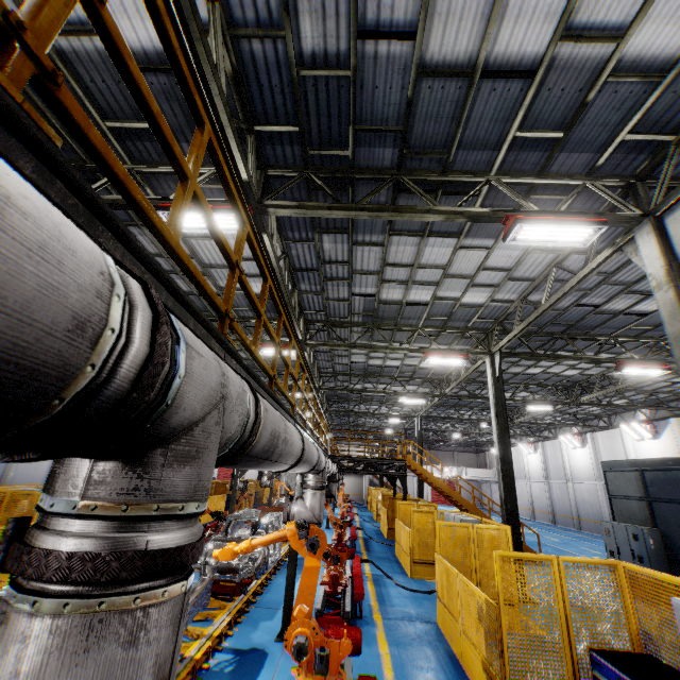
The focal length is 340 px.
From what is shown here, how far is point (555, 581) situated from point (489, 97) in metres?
7.88

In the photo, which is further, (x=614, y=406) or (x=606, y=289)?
(x=614, y=406)

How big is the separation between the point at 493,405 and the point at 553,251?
236 inches

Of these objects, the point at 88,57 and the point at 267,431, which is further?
the point at 88,57

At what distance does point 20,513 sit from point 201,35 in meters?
12.5

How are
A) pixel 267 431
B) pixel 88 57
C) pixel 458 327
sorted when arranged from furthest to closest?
pixel 458 327 → pixel 88 57 → pixel 267 431

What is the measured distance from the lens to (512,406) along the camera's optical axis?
2680cm

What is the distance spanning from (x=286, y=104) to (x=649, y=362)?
617 inches

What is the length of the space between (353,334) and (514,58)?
36.6 ft

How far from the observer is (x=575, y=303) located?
451 inches

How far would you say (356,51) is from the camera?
5.07 m

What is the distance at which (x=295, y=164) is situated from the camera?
7.09 m

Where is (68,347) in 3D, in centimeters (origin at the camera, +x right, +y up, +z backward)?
(-48, -1, -60)

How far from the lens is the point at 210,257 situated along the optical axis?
1045cm

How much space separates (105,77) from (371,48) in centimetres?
445

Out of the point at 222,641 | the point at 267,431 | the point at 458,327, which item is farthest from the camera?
the point at 458,327

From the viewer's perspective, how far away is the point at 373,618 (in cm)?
840

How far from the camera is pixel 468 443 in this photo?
175 feet

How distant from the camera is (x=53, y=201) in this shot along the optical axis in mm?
1150

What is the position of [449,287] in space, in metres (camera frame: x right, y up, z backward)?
(3.61, 1.73, -11.16)

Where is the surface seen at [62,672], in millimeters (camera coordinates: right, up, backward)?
(-670, -801, -820)

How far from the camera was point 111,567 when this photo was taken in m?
0.90

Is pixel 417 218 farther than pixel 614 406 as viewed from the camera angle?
No
